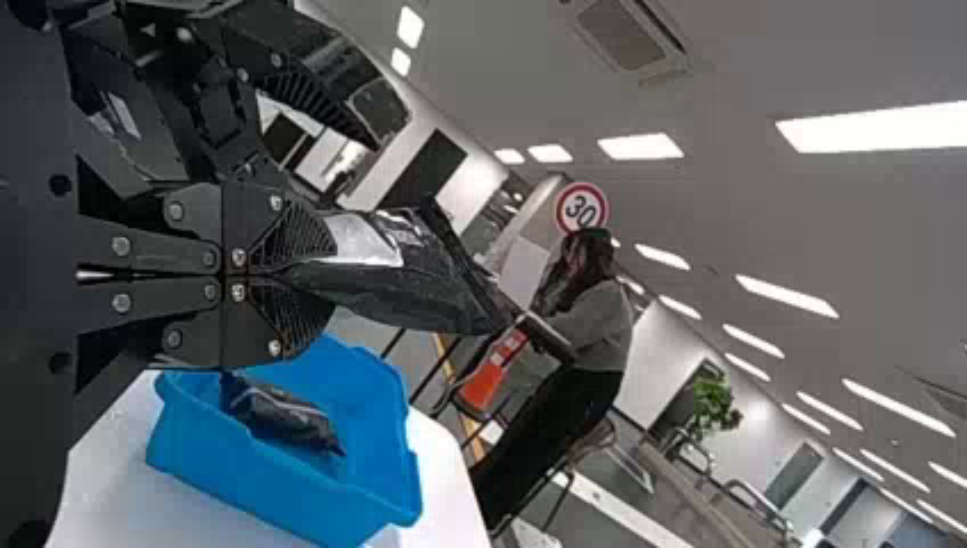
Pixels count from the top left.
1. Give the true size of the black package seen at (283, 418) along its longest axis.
about 11.9 cm
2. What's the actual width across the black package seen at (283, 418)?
about 4.3 cm
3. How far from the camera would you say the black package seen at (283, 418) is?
about 48.0 cm
